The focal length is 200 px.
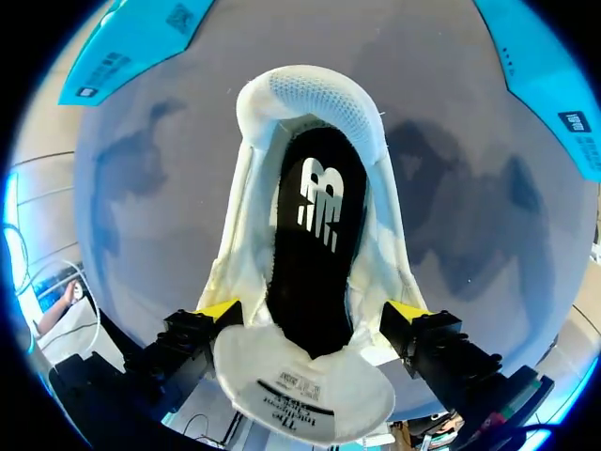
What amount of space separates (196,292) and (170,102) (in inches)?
9.57

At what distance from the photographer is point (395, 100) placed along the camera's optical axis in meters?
0.134

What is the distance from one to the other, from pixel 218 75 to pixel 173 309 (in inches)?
12.76

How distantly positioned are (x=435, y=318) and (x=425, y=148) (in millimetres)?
138

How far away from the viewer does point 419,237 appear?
6.41 inches

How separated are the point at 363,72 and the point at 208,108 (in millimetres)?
156

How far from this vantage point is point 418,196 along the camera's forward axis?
0.154 m

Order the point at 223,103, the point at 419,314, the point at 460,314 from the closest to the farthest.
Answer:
the point at 419,314 < the point at 223,103 < the point at 460,314

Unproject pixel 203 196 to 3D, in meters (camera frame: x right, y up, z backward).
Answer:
(-0.113, 0.035, -0.178)

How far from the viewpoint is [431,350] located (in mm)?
54

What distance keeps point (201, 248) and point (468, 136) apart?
0.302 meters

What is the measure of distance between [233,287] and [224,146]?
0.135 meters

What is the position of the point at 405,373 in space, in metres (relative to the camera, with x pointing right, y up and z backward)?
(0.135, -0.209, -0.212)

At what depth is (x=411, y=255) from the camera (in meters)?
0.168

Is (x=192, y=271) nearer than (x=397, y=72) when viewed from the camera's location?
No

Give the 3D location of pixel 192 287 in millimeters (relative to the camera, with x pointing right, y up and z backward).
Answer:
(-156, -72, -213)

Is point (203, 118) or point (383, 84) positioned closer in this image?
point (383, 84)

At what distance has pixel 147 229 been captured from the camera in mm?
202

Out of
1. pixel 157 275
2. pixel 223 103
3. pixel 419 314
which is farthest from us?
pixel 157 275

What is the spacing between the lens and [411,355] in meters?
0.067

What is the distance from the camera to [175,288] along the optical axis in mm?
221

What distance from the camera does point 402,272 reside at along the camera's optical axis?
92 mm
